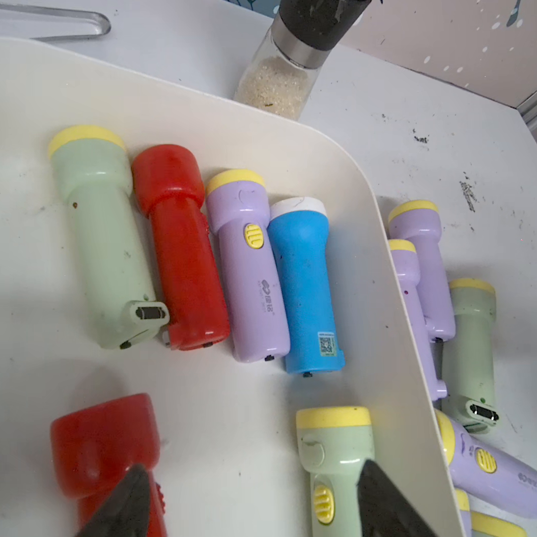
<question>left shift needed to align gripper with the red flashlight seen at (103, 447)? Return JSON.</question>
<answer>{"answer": true}</answer>
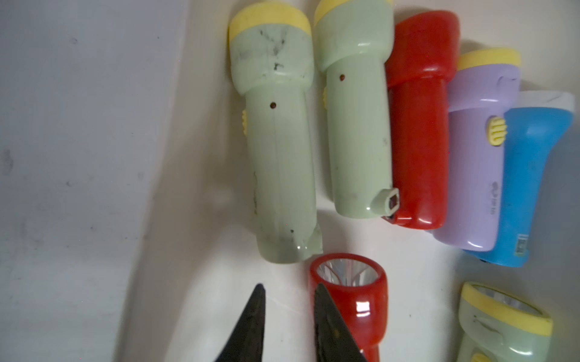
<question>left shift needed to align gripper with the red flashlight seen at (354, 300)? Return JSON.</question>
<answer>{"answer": false}</answer>
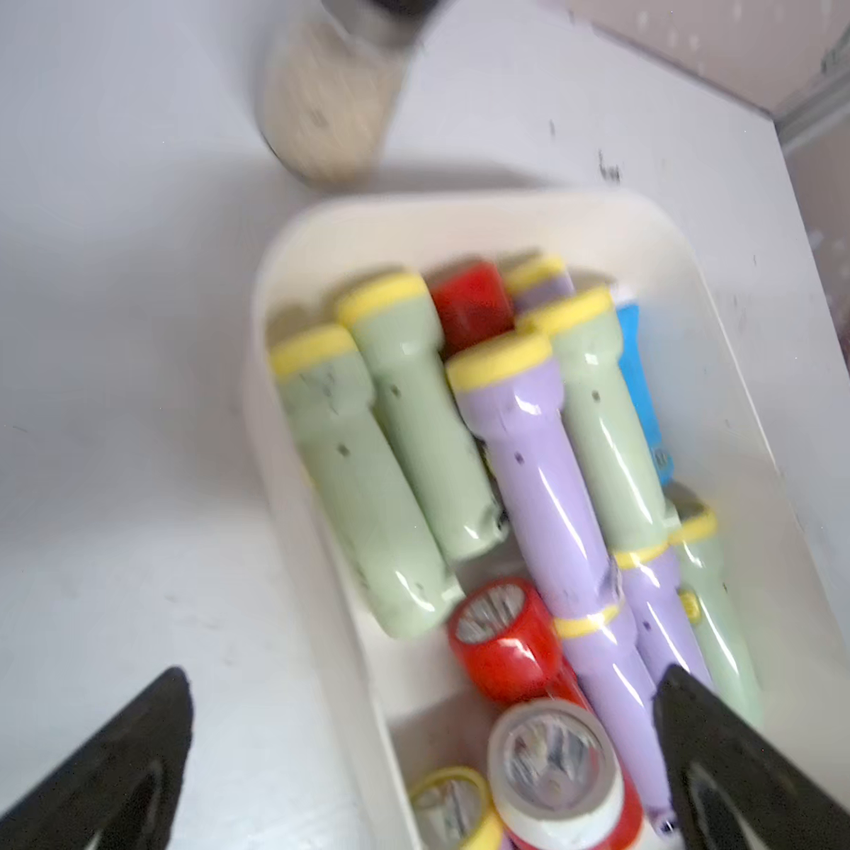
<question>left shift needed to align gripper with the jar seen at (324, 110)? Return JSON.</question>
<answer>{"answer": true}</answer>
